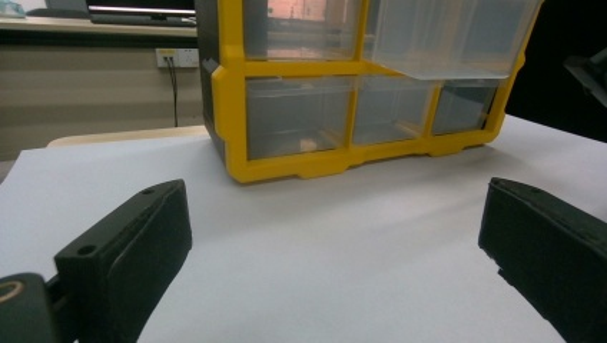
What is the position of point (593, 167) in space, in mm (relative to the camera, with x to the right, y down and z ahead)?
(391, -5, 416)

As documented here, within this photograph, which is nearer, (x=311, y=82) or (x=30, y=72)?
(x=311, y=82)

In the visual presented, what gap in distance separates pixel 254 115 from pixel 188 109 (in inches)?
59.99

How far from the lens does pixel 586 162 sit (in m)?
0.431

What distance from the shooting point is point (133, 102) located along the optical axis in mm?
1551

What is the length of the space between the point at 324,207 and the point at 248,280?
107 millimetres

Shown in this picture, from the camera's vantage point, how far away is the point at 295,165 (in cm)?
32.2

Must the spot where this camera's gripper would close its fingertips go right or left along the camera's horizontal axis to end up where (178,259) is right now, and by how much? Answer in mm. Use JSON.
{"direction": "left", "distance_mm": 46}

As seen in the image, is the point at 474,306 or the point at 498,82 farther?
the point at 498,82

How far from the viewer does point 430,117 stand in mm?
392

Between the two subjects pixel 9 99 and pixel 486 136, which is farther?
pixel 9 99

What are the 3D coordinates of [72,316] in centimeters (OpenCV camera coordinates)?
(-4.5, 2.8, 6.0)

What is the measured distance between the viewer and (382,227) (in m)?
0.269

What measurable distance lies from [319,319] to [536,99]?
1253mm

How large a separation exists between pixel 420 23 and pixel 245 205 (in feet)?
0.735

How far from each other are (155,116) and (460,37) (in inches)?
64.36

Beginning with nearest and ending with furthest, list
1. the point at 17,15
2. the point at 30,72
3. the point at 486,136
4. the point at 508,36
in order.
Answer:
1. the point at 508,36
2. the point at 486,136
3. the point at 30,72
4. the point at 17,15

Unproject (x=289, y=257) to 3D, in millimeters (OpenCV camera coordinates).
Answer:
(-10, 64, 229)

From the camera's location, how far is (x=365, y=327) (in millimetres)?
182

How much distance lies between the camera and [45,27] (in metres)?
1.284

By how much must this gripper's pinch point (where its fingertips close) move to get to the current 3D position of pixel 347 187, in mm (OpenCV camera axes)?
(36, 9, 212)

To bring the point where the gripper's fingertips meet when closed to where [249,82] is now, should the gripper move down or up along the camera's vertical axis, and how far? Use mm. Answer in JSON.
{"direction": "up", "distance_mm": 85}

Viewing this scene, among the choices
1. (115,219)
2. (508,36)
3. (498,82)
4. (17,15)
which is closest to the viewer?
(115,219)

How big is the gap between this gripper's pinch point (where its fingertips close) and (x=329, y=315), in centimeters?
10.9

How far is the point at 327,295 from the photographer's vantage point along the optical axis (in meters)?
0.202

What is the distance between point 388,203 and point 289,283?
0.459ft

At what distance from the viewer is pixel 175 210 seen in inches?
3.43
